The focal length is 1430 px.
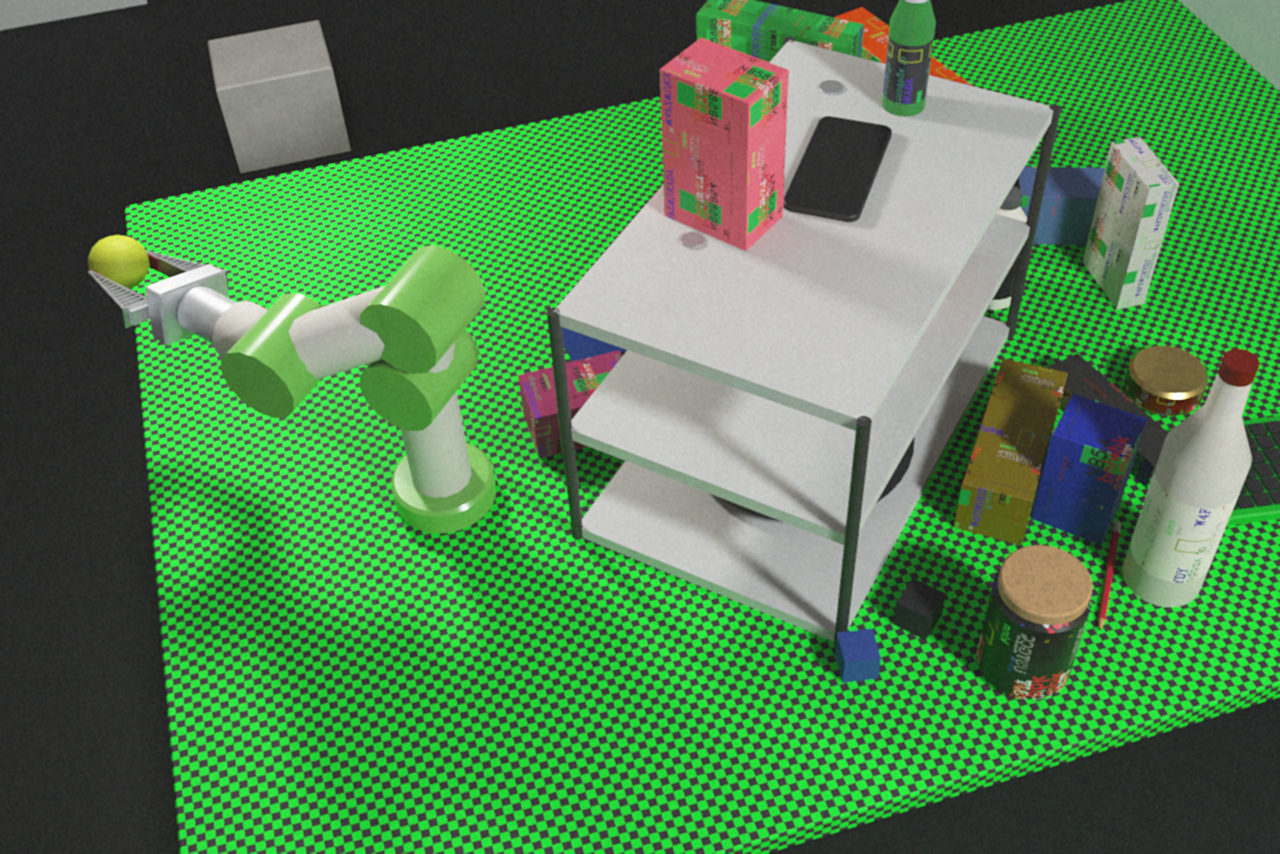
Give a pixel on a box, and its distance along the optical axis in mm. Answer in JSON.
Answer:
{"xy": [1087, 468], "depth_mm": 1405}

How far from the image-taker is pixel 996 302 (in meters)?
1.711

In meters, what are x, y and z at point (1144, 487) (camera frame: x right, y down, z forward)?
(0.537, 0.064, 1.518)

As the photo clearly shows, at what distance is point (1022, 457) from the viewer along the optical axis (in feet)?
4.786

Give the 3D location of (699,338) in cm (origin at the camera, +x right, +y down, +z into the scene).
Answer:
(5.2, -7.7, 124.2)

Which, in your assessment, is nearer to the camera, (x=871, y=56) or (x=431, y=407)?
(x=431, y=407)

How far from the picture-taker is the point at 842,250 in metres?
1.317

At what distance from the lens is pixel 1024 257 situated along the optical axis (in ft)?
5.236

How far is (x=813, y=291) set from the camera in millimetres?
1279

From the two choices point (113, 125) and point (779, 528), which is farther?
point (113, 125)

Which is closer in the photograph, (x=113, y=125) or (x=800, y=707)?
(x=800, y=707)

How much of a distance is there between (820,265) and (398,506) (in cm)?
52.4

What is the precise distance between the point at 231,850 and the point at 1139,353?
3.569 feet

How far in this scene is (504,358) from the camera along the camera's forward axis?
5.555ft

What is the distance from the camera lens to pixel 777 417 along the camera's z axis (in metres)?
1.381

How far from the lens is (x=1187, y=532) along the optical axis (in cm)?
132.9

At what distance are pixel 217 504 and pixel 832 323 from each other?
0.719 meters

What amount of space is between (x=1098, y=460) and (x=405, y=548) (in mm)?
708
